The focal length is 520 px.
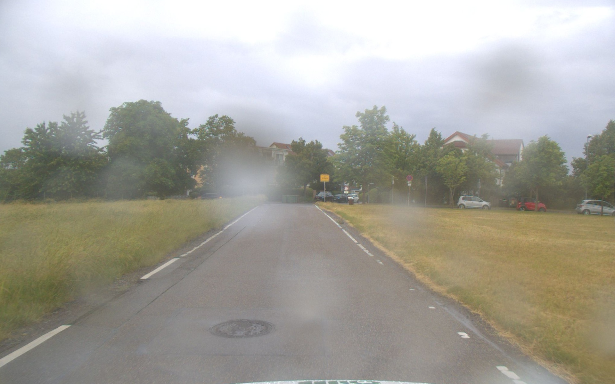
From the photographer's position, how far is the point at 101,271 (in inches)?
345

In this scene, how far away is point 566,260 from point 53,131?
5010 cm

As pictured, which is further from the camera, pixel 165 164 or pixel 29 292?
pixel 165 164

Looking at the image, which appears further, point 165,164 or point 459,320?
point 165,164

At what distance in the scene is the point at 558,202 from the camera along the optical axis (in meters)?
64.2

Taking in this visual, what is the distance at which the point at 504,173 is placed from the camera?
6657cm

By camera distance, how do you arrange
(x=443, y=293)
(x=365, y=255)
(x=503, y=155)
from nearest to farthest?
(x=443, y=293)
(x=365, y=255)
(x=503, y=155)

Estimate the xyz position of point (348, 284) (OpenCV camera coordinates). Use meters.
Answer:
(0.61, 1.52, 8.62)

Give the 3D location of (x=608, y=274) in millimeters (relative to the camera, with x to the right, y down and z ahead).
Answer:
(5026, 1383, 8776)

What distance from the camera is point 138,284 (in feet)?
29.6

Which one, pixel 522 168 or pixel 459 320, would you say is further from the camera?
pixel 522 168

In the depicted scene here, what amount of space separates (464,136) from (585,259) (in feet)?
225

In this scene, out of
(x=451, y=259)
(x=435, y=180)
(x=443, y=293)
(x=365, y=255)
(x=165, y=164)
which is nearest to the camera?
(x=443, y=293)

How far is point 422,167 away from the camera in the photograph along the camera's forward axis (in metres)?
67.7

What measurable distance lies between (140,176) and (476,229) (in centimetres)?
3981

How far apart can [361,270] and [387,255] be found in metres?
2.69

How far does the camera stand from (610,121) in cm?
6410

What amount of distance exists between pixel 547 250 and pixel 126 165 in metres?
46.8

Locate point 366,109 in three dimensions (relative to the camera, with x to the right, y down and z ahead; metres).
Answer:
(5.66, -7.96, 54.31)

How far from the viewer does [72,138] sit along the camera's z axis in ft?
165

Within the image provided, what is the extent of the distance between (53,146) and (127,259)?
150 feet

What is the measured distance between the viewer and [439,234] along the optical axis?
1668cm

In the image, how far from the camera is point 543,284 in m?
8.02
